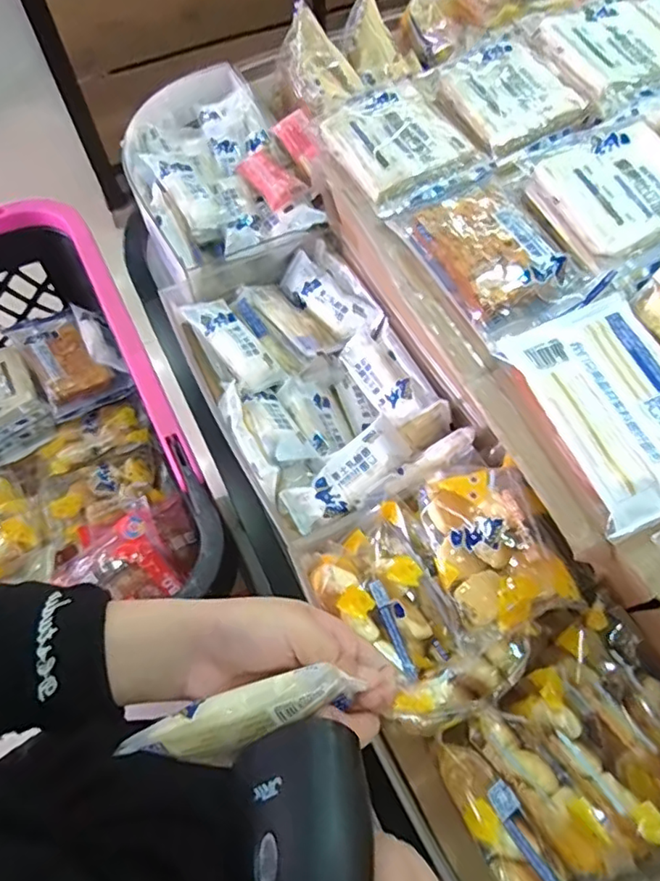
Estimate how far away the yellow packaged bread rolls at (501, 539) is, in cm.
42.7
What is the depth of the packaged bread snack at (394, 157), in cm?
49.5
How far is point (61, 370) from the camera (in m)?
0.721
